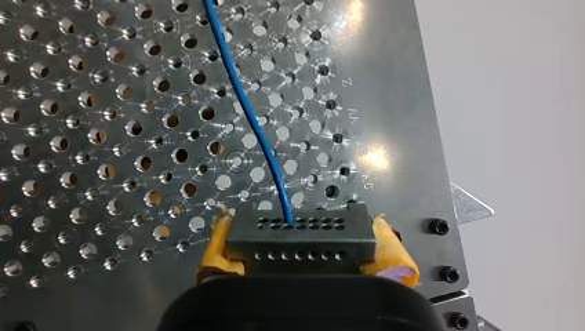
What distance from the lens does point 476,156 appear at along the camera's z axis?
270 mm

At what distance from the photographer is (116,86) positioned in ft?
0.743

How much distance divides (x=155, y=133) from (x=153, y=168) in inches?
0.78

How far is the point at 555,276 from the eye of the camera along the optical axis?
0.286 m

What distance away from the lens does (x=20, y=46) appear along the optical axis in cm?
22.0

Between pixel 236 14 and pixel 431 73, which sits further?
pixel 431 73

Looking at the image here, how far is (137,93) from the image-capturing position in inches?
8.98

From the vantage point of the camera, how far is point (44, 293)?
0.228 meters

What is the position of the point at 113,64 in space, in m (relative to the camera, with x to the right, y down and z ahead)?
(-0.098, -0.061, 0.226)

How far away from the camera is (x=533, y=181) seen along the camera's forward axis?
0.909 feet

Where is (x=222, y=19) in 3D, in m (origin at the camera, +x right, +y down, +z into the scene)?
(-0.040, -0.087, 0.230)

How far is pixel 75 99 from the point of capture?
8.83 inches

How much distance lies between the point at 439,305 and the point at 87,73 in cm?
24.3

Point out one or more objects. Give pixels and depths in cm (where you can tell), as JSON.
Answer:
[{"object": "blue cable", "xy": [244, 104]}, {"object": "grey connector", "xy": [301, 242], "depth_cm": 11.3}]

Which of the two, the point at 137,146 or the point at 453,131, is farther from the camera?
the point at 453,131

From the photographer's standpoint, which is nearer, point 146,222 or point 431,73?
point 146,222

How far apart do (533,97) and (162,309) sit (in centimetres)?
26.6

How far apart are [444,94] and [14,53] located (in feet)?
0.812
